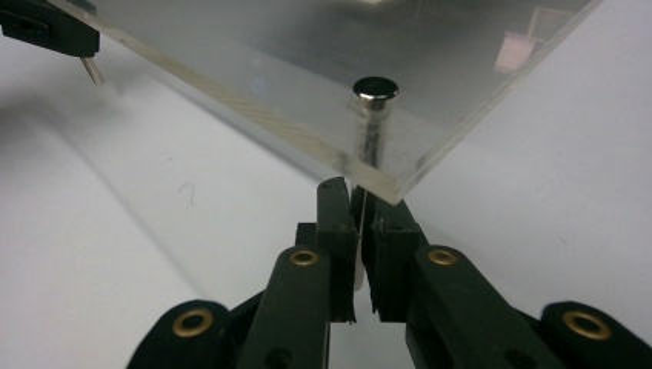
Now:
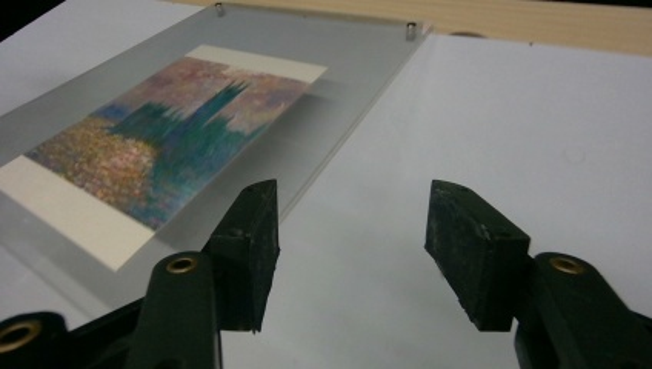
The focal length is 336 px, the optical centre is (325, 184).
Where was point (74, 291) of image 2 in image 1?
[242, 144]
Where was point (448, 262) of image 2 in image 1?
on the gripper
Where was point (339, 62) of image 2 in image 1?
out of view
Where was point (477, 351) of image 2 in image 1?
out of view
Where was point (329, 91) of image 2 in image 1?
out of view
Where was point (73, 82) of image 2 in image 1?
out of view
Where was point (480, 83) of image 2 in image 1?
out of view
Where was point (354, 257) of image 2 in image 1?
[624, 139]
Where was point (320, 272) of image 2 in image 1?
[575, 151]
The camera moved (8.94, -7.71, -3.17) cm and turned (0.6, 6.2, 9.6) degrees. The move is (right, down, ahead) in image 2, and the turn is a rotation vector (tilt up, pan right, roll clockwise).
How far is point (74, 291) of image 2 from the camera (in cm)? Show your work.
Same point in image 1: (242, 144)
Lens distortion: small
Corrected for the turn = (242, 144) rotated by (-0.6, -6.2, -9.6) degrees = (197, 164)
Shift in y = 164 - 291 = -127 px
Pixels from centre = 164 - 184 = -20 px
Depth = (focal length * move down - pixels from centre * move ahead) / shift = (336 * (-7.71) - (-20) * (-3.17)) / (-127) = (-2590.56 - 63.4) / (-127) = -2653.96 / (-127) = 20.9 cm
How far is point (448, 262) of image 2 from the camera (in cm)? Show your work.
Same point in image 1: it moves with the camera, so can't triangulate
Depth ≈ 8.9 cm
